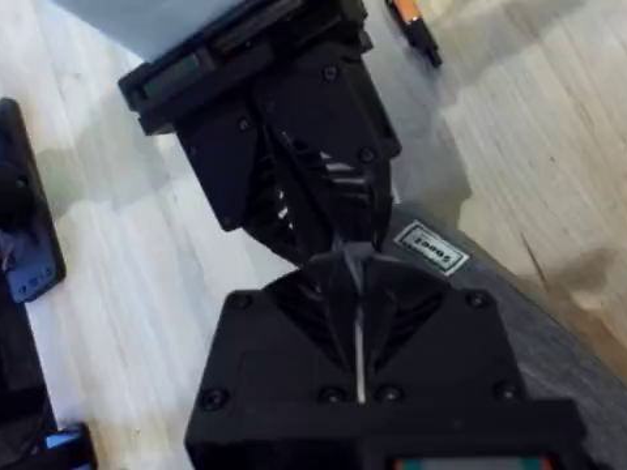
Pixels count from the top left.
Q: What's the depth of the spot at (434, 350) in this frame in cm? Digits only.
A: 12.4
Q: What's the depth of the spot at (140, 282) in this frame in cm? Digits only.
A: 42.2
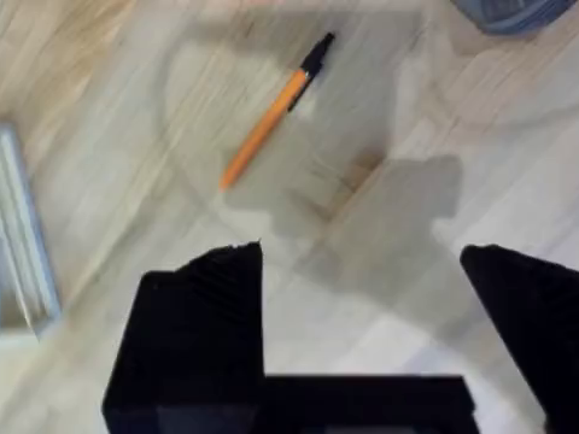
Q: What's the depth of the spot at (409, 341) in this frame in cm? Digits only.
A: 40.3
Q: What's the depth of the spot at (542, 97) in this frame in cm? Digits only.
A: 34.5
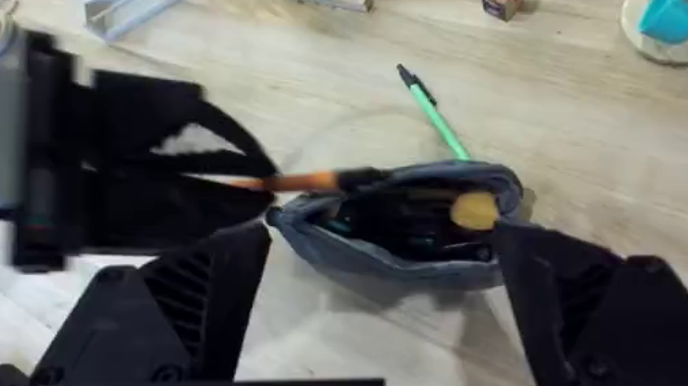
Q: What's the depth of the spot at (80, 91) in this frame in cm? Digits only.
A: 23.0
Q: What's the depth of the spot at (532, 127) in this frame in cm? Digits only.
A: 46.6
